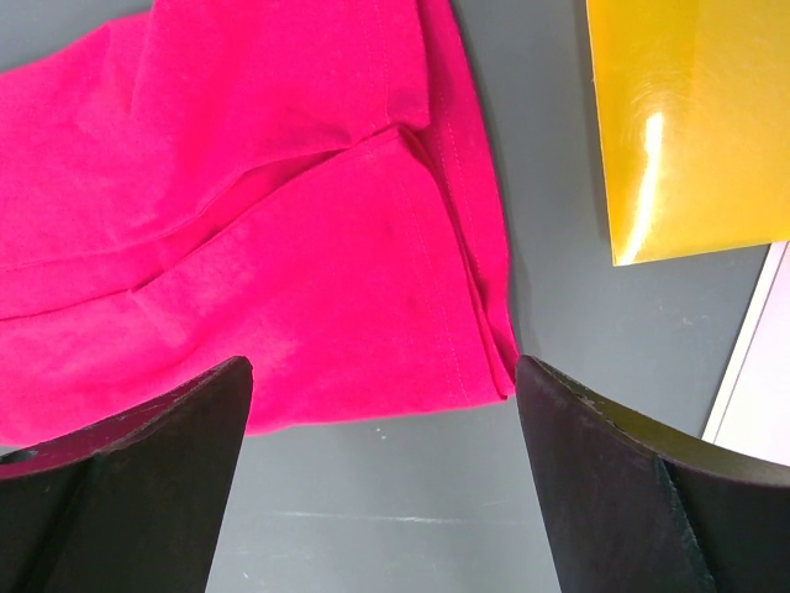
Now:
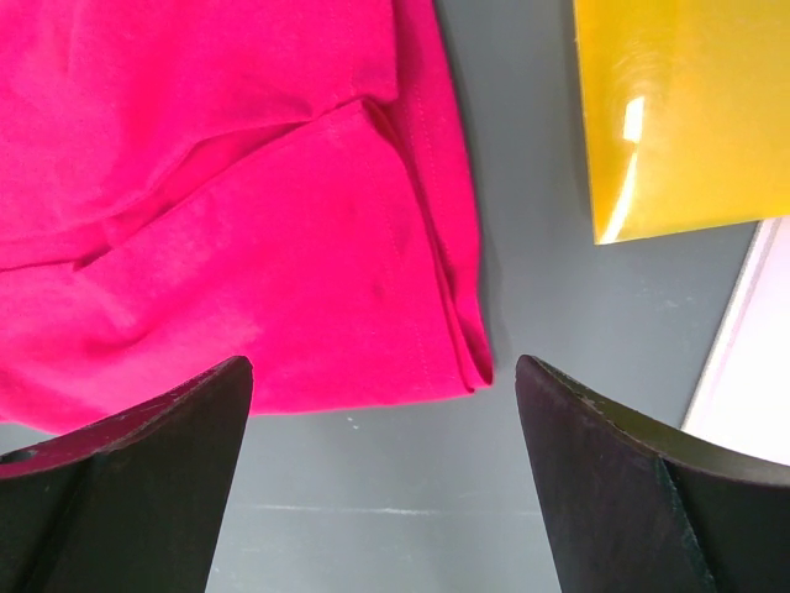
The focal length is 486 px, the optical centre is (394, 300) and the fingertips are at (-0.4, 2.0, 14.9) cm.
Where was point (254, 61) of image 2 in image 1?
[297, 95]
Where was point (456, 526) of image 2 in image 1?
[478, 535]
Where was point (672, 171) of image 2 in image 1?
[684, 197]
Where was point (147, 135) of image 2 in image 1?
[198, 164]
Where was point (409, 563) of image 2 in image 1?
[431, 572]
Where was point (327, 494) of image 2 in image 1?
[354, 502]
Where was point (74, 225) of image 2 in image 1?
[128, 246]
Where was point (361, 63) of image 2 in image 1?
[395, 94]
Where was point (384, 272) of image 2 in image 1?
[418, 286]
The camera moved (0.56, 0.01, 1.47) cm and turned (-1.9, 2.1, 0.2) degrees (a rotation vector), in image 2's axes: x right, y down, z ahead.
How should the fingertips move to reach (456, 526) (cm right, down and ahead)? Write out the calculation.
Same point in image 1: (478, 535)
Lens distortion: small
With the camera's turn undone = (478, 535) rotated by (1.9, -2.1, -0.2) degrees = (459, 514)
Shift in y = 514 − 526 = -12 px
Pixels from centre = 514 − 300 = 214 px
Depth = (focal length × move down − pixels from centre × move ahead) ÷ shift = (486 × 0.01 − 214 × 1.47) ÷ (-12) = (4.86 − 314.58) ÷ (-12) = -309.72 ÷ (-12) = 25.8 cm
Right of the camera = (x − centre x) × depth ÷ focal length = (456 − 394) × 25.8 ÷ 486 = 3.3 cm
Down from the camera = (y − centre y) × depth ÷ focal length = (526 − 300) × 25.8 ÷ 486 = 12.0 cm
From the fingertips = (right, down, depth) − fingertips = (3.3, 12.0, 25.8) − (-0.4, 2.0, 14.9) = (3.7, 10.0, 10.9) cm
Between the fingers? no
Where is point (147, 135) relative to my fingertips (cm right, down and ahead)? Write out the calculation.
Same point in image 1: (198, 164)
Lens distortion: small, but the point shifts too little to triangulate reliably
Depth by eye ≈ 20.3 cm
Right of the camera ≈ -10.5 cm
Down from the camera ≈ -7.0 cm
From the fingertips = (right, down, depth) − fingertips = (-10.5, -7.0, 20.3) − (-0.4, 2.0, 14.9) = (-10.1, -9.0, 5.4) cm
Between the fingers? no
